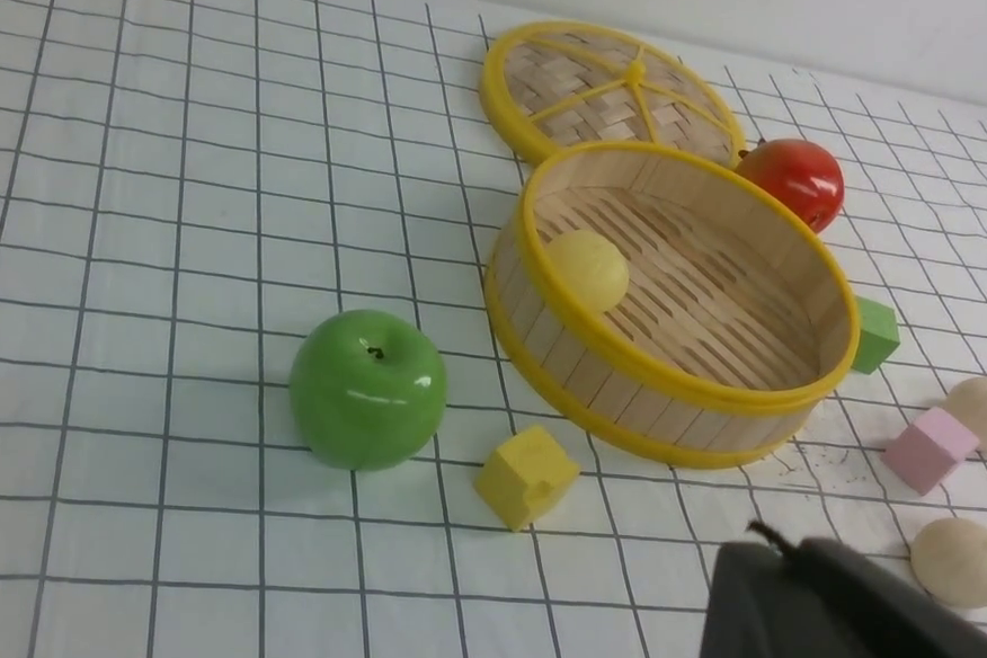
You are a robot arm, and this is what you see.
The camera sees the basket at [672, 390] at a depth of 54.6cm.
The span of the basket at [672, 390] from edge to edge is 20.1cm.
